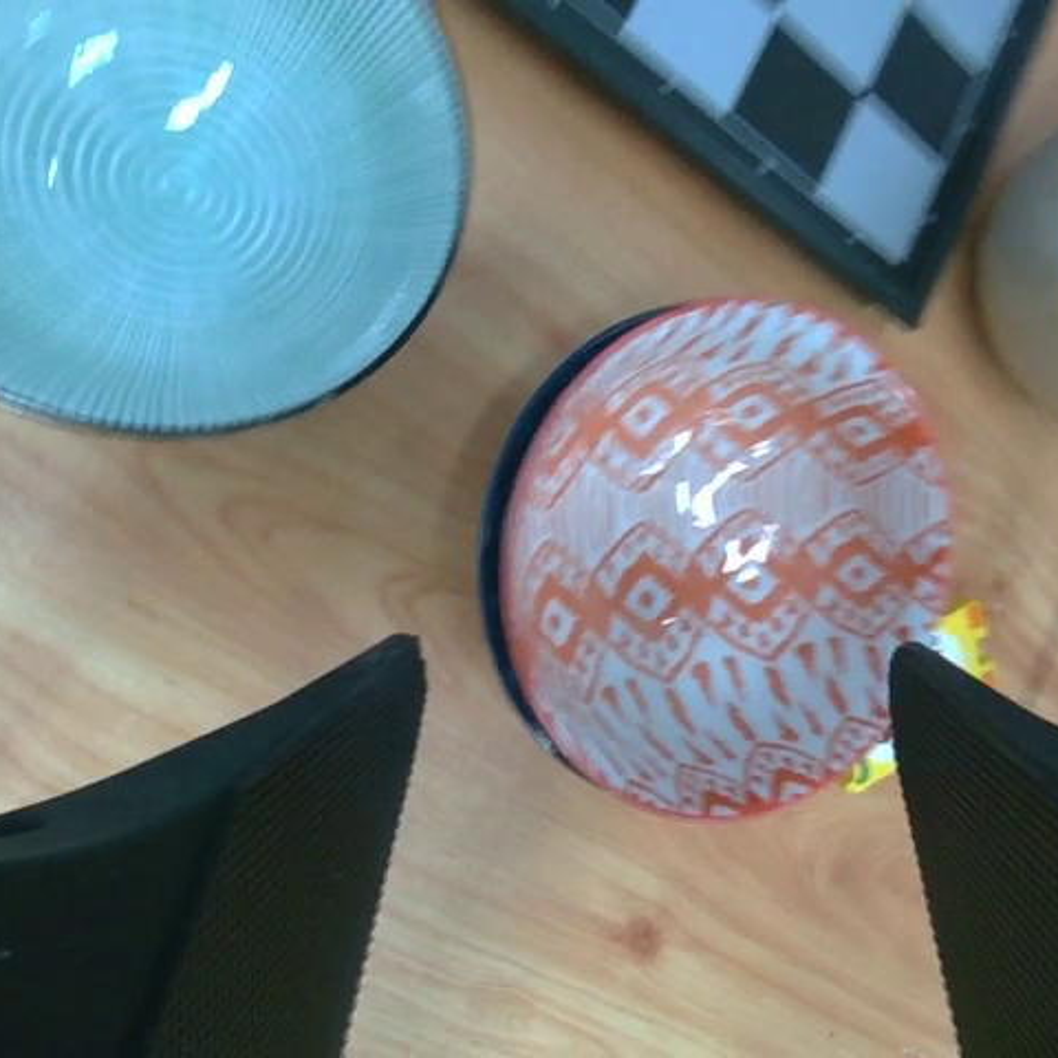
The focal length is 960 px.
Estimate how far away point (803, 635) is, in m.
0.257
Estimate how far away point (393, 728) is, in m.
0.135
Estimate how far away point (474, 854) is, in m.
0.260
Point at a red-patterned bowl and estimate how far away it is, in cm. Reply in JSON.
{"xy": [726, 538], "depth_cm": 26.1}
